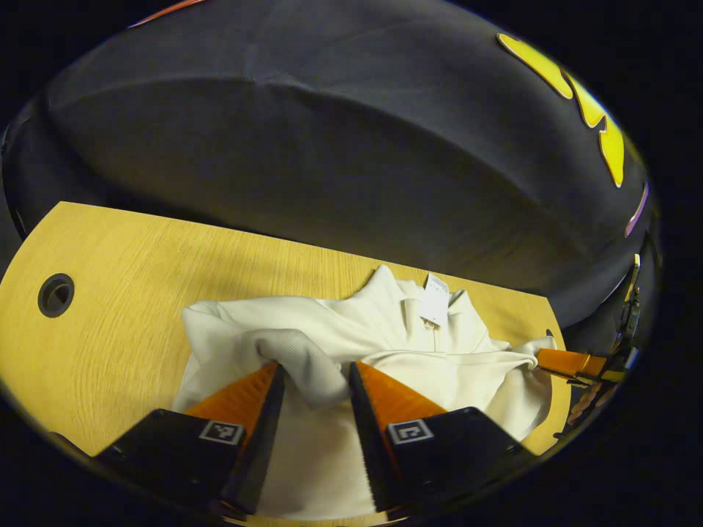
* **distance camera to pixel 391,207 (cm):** 24.3
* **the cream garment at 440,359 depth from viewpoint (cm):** 20.1
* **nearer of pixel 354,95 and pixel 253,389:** pixel 253,389
